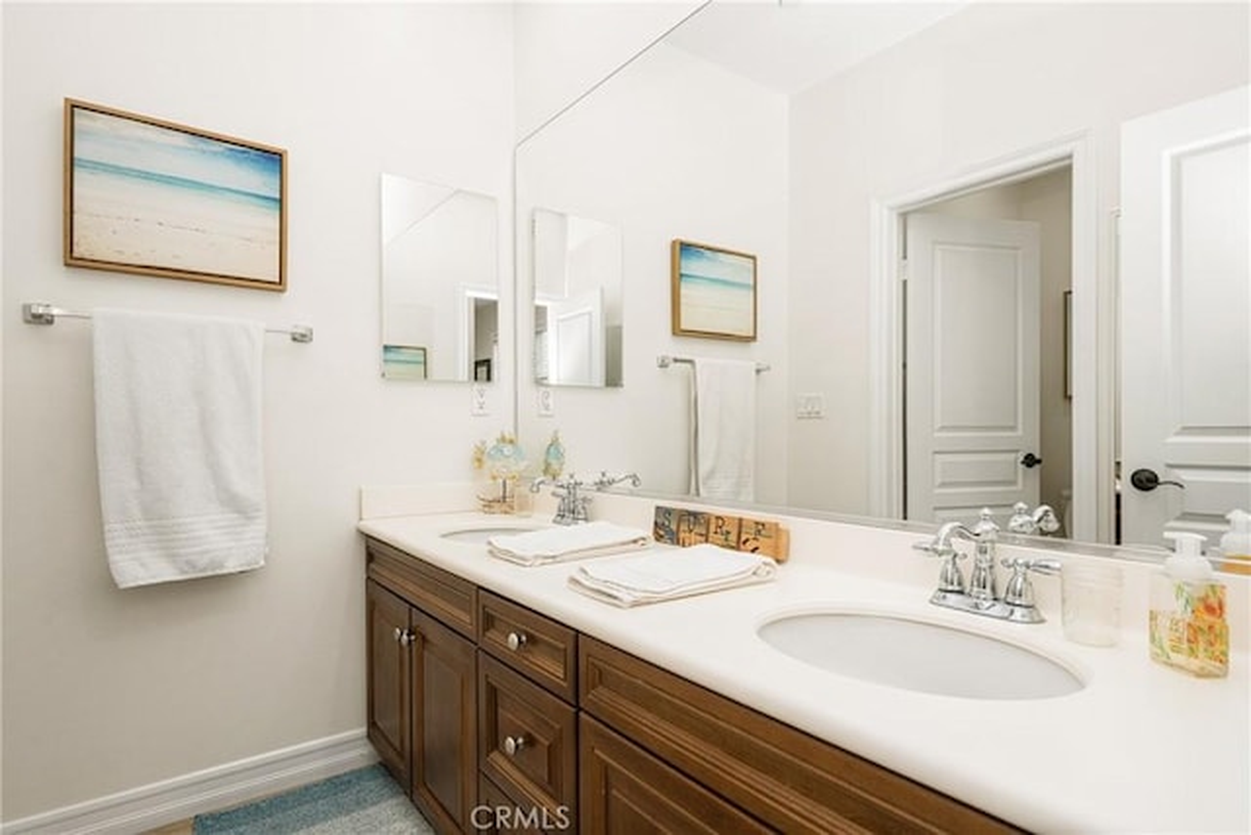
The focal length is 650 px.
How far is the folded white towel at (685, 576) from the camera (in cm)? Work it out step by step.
Edge pixels: (577, 591), (768, 558)
Physical size ≈ 33.6 cm
Size in the image = √((768 - 577)² + (591 - 558)²) = 194 px
Depth = focal length · physical size / size in the image = 650 · 33.6 / 194 = 112.6 cm
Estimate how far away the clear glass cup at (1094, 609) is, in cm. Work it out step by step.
Edge pixels: (1091, 561), (1092, 646)
Physical size ≈ 10.9 cm
Size in the image = √((1092 - 1091)² + (646 - 561)²) = 85 px
Depth = focal length · physical size / size in the image = 650 · 10.9 / 85 = 83.4 cm
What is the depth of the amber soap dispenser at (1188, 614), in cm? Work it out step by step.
Edge pixels: (1189, 532), (1189, 674)
Physical size ≈ 16.2 cm
Size in the image = 674 - 532 = 142 px
Depth = focal length · physical size / size in the image = 650 · 16.2 / 142 = 74.2 cm
